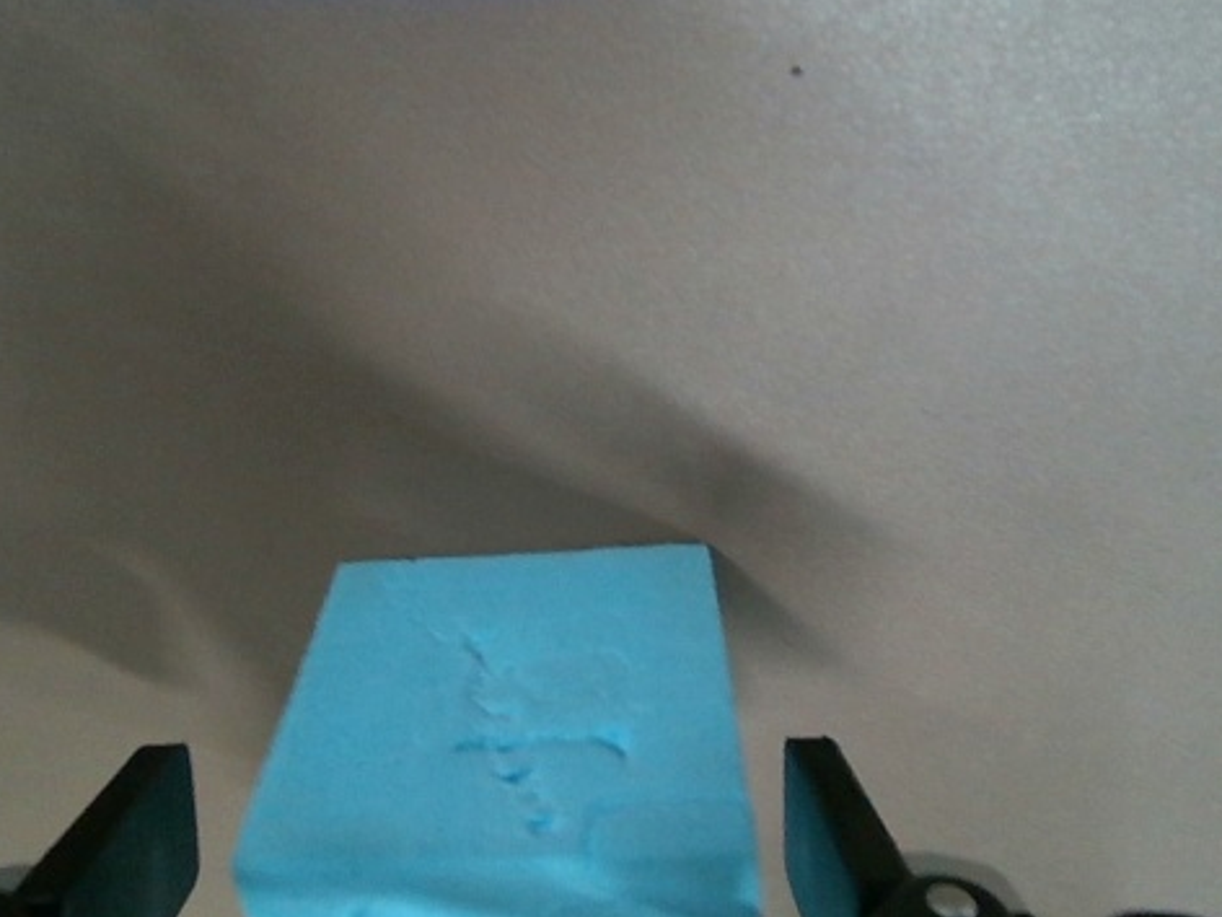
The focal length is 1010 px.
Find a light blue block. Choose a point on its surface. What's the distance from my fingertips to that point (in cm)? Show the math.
Where the fingertips would meet: at (491, 752), depth: about 16.4 cm
Light blue block: at (503, 817), depth: about 11.3 cm
Forward = object depth - fingertip depth = 11.3 - 16.4 = -5.1 cm
Right of the fingertips: about 0.5 cm
Down from the fingertips: about -1.1 cm
Distance = sqrt(forward^2 + right^2 + down^2) = sqrt((-5.1)^2 + 0.5^2 + (-1.1)^2) = 5.2 cm
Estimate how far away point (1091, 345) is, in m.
0.14
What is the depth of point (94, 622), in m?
0.17
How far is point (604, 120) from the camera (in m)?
0.13
